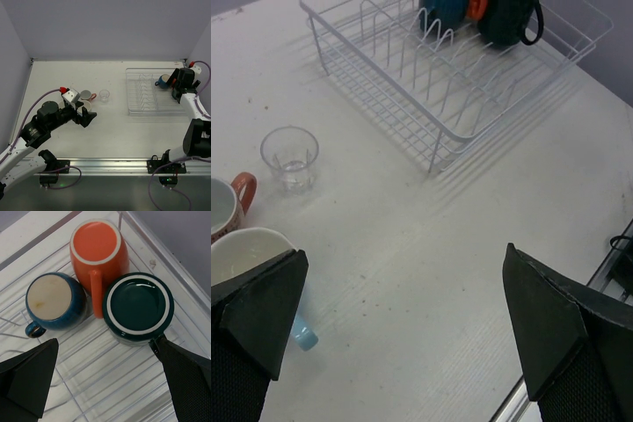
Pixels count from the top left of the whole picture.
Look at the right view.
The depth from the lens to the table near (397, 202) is 46.4 cm.
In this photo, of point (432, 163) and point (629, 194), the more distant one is point (629, 194).
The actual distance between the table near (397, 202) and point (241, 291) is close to 36.9 cm.
